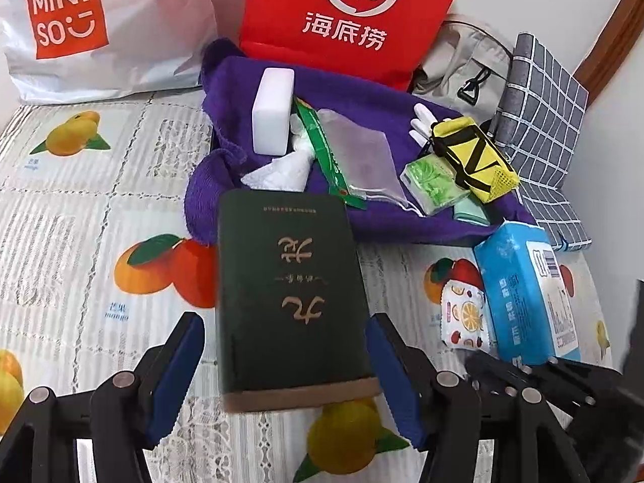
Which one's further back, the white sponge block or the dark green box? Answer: the white sponge block
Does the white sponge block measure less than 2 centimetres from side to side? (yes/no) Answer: no
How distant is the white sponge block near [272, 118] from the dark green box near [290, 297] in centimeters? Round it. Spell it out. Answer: fifteen centimetres
